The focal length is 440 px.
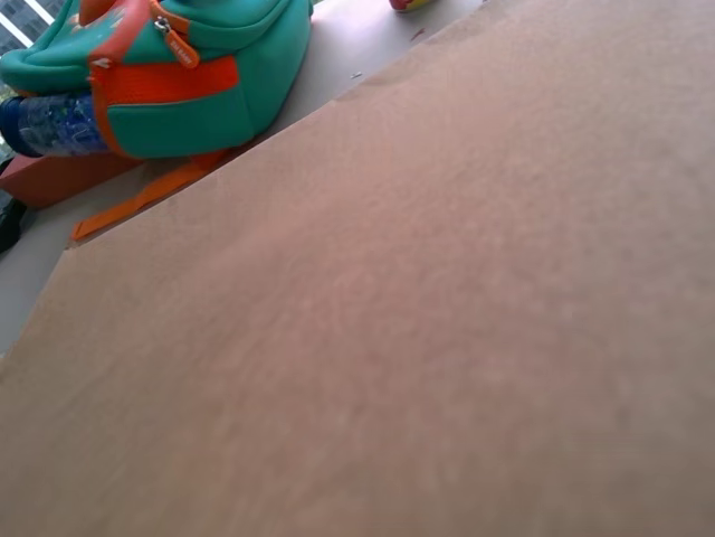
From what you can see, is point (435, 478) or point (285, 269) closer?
point (435, 478)

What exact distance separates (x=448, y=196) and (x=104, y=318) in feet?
0.471

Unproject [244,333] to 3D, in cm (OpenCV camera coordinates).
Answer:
(-3.2, 1.9, 13.2)

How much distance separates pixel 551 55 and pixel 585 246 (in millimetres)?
92

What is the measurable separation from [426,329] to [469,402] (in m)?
0.021

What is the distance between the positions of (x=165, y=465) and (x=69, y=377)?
0.078 metres

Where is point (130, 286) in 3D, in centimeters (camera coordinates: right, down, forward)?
(-9.2, 0.7, 18.3)

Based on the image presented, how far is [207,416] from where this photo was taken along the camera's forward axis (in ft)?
0.386

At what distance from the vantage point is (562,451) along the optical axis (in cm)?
7.4

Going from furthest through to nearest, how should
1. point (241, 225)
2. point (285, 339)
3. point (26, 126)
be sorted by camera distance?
1. point (26, 126)
2. point (241, 225)
3. point (285, 339)

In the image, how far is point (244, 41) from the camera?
1.015 ft

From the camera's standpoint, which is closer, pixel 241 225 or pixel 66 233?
pixel 241 225

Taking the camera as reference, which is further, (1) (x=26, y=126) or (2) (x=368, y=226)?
(1) (x=26, y=126)

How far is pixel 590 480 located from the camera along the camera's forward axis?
0.070m

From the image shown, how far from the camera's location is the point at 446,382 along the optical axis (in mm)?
90

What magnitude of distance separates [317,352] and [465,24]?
6.88 inches

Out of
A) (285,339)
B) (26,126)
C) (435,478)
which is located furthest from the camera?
(26,126)

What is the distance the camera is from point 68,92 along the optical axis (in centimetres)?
33.9

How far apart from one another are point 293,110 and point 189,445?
30.6cm

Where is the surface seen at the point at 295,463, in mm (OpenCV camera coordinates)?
(-12, 42, 94)

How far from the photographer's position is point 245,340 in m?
0.131

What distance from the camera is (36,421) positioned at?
15.8cm

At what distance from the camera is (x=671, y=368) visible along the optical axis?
74 mm
